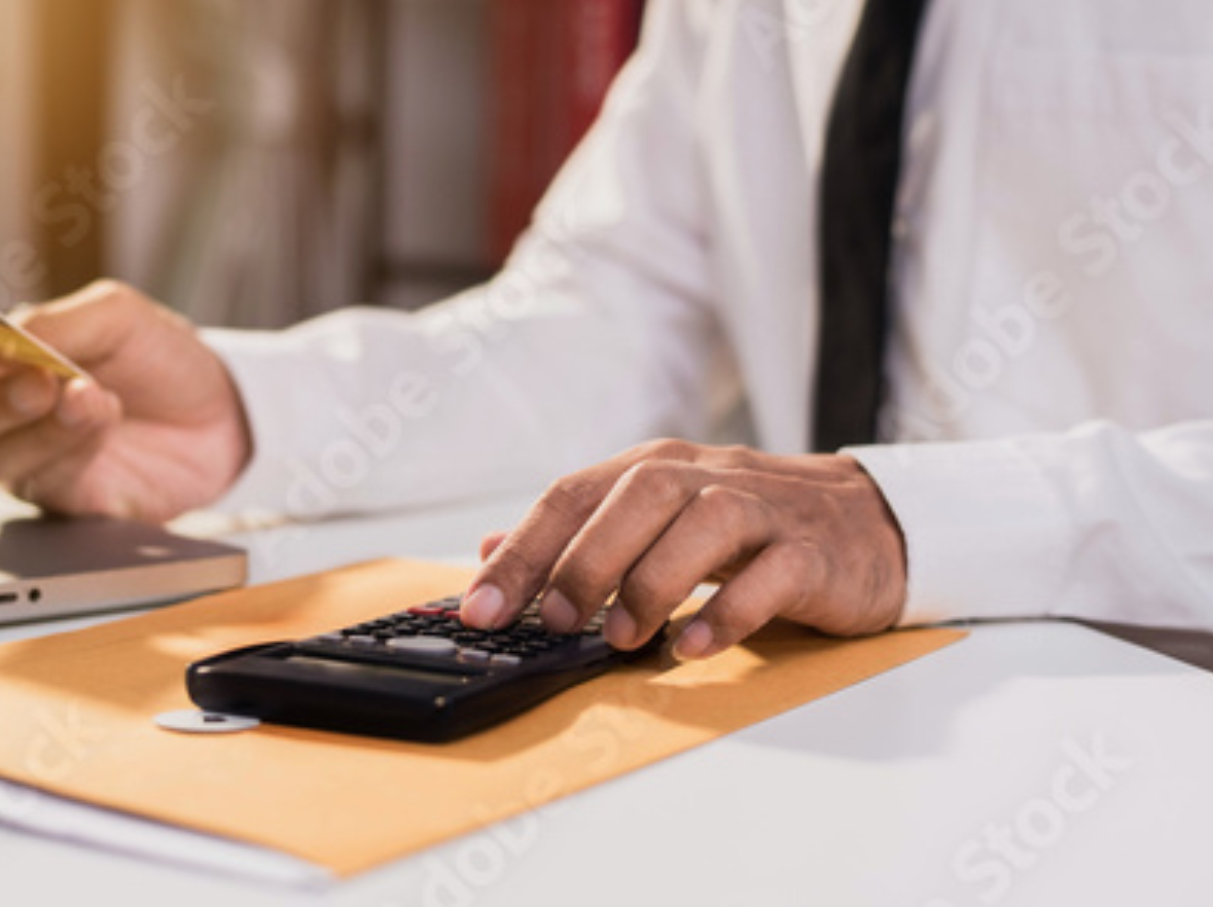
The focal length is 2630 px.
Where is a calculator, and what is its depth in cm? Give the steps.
Pixel: (402, 677)
Opposite edges: (192, 689), (655, 640)
Span in pixels = sqrt((655 - 192)^2 + (689 - 640)^2) = 466 px
True span ≈ 13.3 cm
Depth = focal length * true span / span in pixels = 2630 * 13.3 / 466 = 75.1 cm
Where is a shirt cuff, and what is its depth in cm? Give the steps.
Pixel: (973, 529)
Opposite edges: (890, 445), (1050, 612)
Span in pixels = sqrt((1050 - 890)^2 + (612 - 445)^2) = 231 px
True span ≈ 8.0 cm
Depth = focal length * true span / span in pixels = 2630 * 8.0 / 231 = 91.1 cm
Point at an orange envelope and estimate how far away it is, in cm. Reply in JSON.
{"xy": [288, 766], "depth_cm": 70.9}
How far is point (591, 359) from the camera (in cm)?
127.4
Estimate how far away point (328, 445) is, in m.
1.144
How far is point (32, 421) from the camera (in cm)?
103.6
